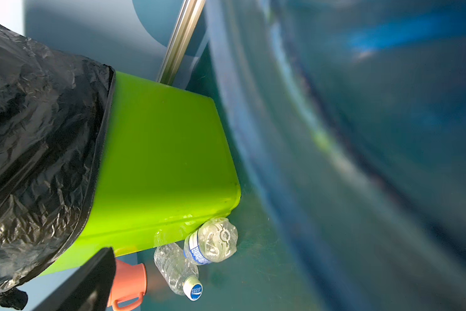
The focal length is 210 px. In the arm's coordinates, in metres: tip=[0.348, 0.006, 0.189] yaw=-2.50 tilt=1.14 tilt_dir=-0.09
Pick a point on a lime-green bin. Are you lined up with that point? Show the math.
Lime-green bin: pixel (167, 178)
Going straight down, the gripper lands at: (380, 215)
Offset right in the image ≈ -0.190 m
Offset up in the image ≈ 0.032 m
Image right, in the arm's axes = (cos(yaw), sin(yaw)) = (cos(-2.50), sin(-2.50)) = (-0.801, -0.598)
Image up, in the arm's axes = (-sin(yaw), cos(yaw)) = (0.598, -0.801)
Move = offset right × image right + offset up × image up = -0.190 × (-0.801, -0.598) + 0.032 × (0.598, -0.801) = (0.171, 0.088) m
New position = tip + move = (0.348, 0.006) + (0.171, 0.088) = (0.519, 0.094) m
Length of the move = √(0.171² + 0.088²) = 0.192 m
Lined up (within 0.02 m)? 0.192 ≥ 0.02, so no
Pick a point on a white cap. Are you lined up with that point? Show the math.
White cap: pixel (192, 287)
Going straight down, the gripper lands at: (380, 215)
Offset right in the image ≈ -0.292 m
Offset up in the image ≈ -0.152 m
Image right, in the arm's axes = (cos(yaw), sin(yaw)) = (cos(-2.50), sin(-2.50)) = (-0.801, -0.598)
Image up, in the arm's axes = (-sin(yaw), cos(yaw)) = (0.598, -0.801)
Move = offset right × image right + offset up × image up = -0.292 × (-0.801, -0.598) + (-0.152) × (0.598, -0.801) = (0.143, 0.296) m
New position = tip + move = (0.348, 0.006) + (0.143, 0.296) = (0.491, 0.302) m
Length of the move = √(0.143² + 0.296²) = 0.329 m
Lined up (within 0.02 m)? 0.329 ≥ 0.02, so no
